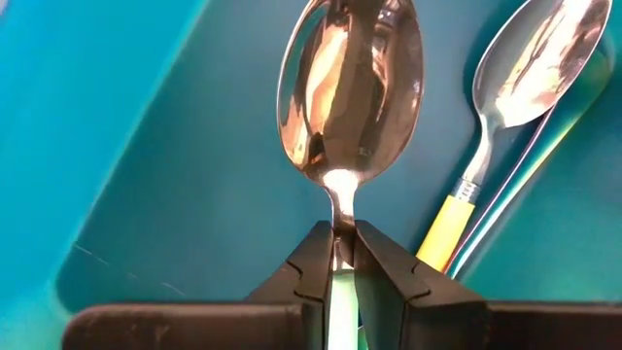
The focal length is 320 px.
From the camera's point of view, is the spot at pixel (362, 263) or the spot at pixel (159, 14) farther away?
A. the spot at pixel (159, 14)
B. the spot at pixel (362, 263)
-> A
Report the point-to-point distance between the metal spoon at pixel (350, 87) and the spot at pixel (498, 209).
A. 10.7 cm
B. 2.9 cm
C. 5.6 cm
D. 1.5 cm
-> A
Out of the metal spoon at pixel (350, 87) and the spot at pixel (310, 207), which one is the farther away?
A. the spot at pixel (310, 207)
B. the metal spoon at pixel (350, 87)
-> A
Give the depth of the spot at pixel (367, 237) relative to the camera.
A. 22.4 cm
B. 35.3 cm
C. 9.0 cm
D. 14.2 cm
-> C
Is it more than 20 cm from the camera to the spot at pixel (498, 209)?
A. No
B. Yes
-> A
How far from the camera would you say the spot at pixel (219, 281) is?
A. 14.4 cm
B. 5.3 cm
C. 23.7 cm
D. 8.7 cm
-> A
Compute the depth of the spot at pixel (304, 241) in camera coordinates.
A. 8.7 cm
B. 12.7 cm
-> A
